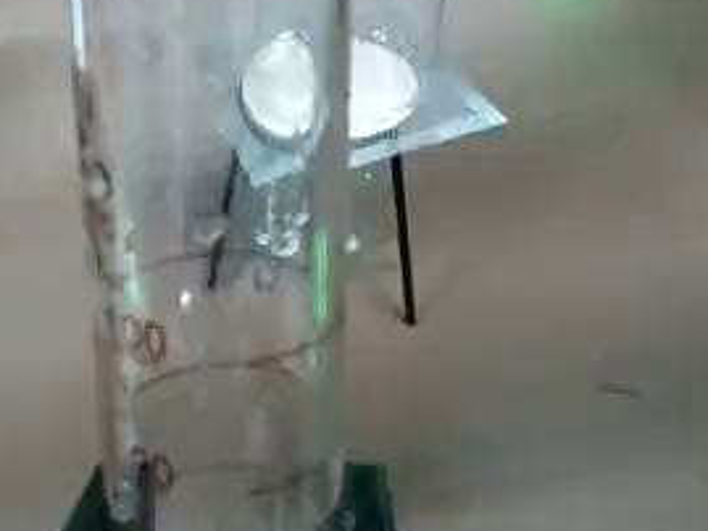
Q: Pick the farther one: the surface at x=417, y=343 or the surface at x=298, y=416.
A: The surface at x=417, y=343
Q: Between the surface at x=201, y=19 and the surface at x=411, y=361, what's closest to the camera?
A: The surface at x=201, y=19
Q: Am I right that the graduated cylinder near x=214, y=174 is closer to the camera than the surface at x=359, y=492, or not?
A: Yep
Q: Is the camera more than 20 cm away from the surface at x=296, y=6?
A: Nope
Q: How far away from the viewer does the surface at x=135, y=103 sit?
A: About 10.6 cm
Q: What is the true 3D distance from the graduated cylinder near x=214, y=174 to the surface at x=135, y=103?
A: About 1.1 cm
